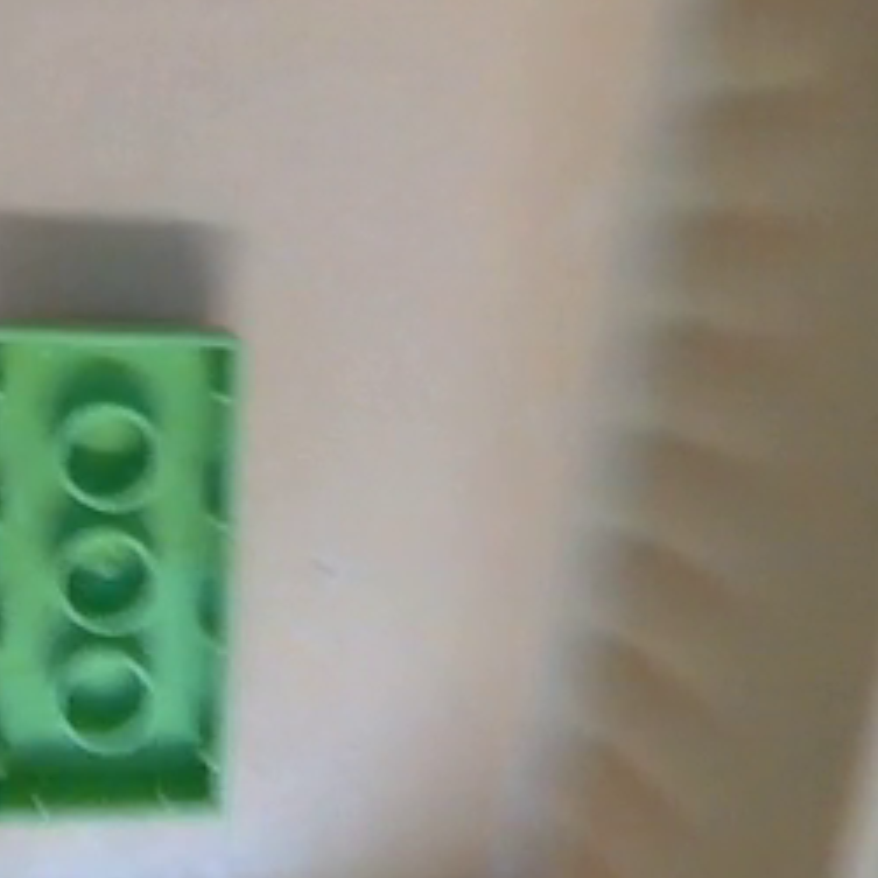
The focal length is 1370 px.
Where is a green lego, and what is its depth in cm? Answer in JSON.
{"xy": [106, 575], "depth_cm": 17.4}
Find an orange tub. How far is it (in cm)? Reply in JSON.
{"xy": [788, 320], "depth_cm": 15.5}
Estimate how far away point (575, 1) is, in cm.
18.1
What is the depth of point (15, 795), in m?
0.18
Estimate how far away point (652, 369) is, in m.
0.18
